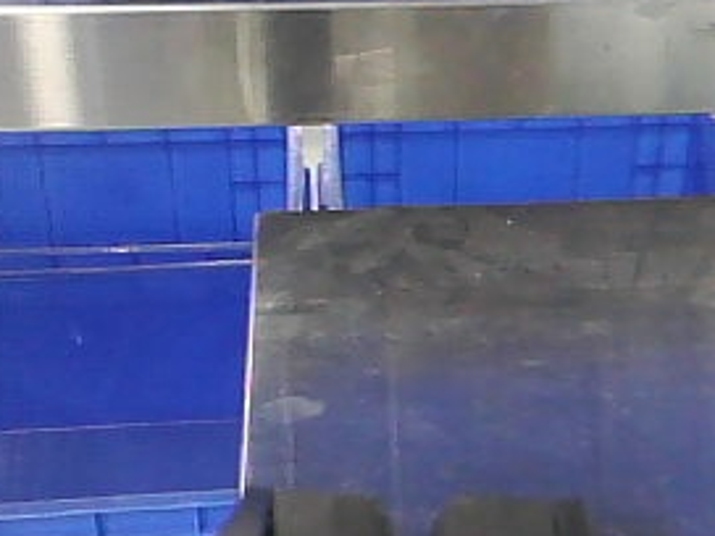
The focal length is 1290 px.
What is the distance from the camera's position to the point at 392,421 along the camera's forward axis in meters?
0.477

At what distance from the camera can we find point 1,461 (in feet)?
3.705

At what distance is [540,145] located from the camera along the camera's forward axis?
1.498 m

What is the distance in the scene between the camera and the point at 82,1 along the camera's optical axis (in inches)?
23.09

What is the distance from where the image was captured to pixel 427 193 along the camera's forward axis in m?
1.465

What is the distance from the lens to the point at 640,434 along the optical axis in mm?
468

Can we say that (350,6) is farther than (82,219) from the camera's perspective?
No

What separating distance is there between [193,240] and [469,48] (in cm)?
89.9

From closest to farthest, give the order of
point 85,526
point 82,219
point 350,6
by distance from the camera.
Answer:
point 350,6 → point 85,526 → point 82,219

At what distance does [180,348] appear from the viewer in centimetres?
113.5

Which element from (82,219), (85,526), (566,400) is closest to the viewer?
(566,400)

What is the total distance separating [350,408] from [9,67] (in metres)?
0.231

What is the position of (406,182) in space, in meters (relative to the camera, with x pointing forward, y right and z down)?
(1.454, 0.053, -0.095)

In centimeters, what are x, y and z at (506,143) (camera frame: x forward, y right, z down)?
(146.3, 16.6, -14.0)

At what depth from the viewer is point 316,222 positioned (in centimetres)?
60.6

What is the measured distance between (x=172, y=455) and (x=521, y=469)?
723 mm

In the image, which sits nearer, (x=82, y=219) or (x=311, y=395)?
(x=311, y=395)

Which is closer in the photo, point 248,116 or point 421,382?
point 421,382

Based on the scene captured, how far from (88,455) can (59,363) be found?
84mm

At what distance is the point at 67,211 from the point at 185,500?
675mm

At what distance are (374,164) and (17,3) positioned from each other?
872mm

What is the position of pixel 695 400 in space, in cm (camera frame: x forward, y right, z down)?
(48.6, 12.6, 5.0)

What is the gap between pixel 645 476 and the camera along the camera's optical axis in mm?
447
